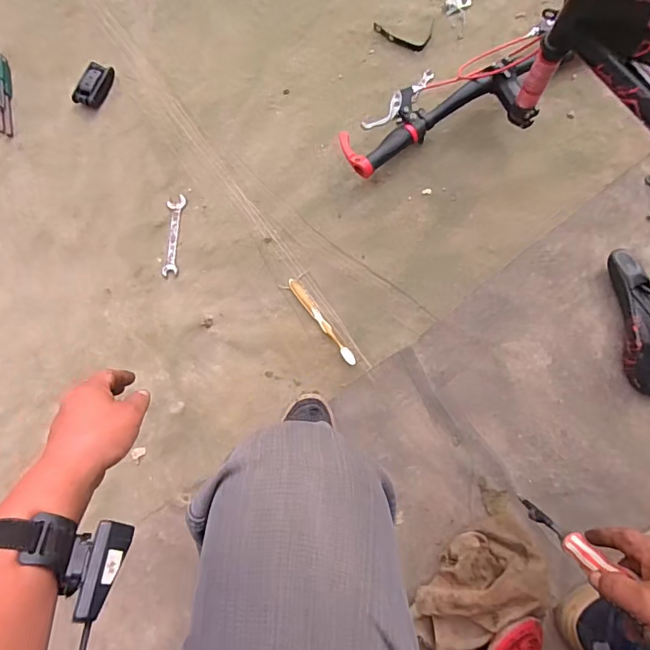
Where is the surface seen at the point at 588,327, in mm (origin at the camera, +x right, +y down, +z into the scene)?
(426, 4, 728)

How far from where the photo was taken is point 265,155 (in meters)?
0.810

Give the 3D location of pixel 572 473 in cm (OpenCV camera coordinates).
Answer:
(37.9, 22.7, 69.1)

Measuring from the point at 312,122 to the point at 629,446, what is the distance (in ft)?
2.480

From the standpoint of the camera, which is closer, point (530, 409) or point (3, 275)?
point (530, 409)

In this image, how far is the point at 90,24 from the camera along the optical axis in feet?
2.816

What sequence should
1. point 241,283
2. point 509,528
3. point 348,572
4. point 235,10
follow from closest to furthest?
point 348,572, point 509,528, point 241,283, point 235,10

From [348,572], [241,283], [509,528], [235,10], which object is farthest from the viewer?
[235,10]

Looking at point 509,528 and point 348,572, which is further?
point 509,528

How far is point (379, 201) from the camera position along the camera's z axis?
794 millimetres

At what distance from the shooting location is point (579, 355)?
2.360 feet

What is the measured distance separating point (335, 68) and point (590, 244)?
1.804 ft

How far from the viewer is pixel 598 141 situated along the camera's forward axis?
0.793m

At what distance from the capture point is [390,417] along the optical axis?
723mm

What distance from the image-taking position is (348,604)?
0.810 feet

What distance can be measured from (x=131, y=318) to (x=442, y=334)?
1.727 ft

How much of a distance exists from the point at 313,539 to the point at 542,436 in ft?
1.874

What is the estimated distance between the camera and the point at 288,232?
2.569 ft

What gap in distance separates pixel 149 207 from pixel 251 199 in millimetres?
185

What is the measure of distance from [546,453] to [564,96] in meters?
0.628

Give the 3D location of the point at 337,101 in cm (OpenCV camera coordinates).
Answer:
(2.2, -40.7, 81.9)

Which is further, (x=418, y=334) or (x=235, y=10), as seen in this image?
(x=235, y=10)

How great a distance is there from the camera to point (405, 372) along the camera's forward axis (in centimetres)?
73.3
